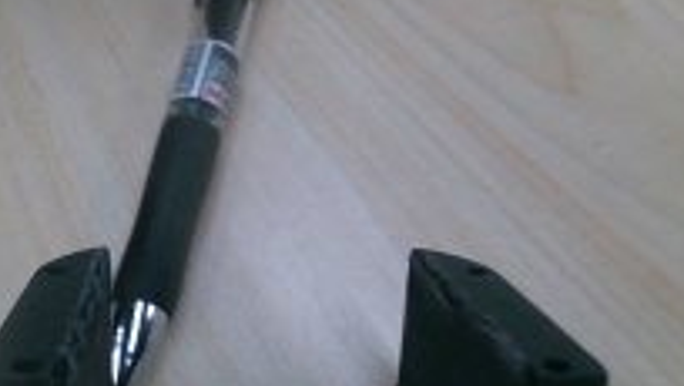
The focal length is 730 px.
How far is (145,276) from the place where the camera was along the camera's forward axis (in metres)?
0.12

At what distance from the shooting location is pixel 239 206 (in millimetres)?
138

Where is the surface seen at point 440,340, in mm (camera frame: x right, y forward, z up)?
(11, 87, -17)

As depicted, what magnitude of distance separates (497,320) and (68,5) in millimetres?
133

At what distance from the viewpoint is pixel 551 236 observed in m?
0.14

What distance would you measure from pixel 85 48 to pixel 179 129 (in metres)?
0.04

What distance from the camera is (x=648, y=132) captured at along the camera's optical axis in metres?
0.15

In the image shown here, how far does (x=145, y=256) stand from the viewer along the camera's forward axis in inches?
4.73

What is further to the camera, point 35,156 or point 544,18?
point 544,18

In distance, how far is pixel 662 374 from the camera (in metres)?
0.12

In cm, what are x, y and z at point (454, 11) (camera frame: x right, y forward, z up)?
(2.3, 16.8, 3.8)

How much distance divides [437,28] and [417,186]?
4.1cm

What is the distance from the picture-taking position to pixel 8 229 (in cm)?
13.3

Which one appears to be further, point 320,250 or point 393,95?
point 393,95

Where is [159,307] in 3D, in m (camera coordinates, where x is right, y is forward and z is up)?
(-0.030, 0.117, -0.019)

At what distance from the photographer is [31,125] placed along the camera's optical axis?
14.7 cm

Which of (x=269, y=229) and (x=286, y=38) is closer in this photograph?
(x=269, y=229)

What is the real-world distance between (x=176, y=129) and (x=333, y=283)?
0.04 metres

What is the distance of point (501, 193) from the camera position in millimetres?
142

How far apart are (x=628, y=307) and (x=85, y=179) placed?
100mm
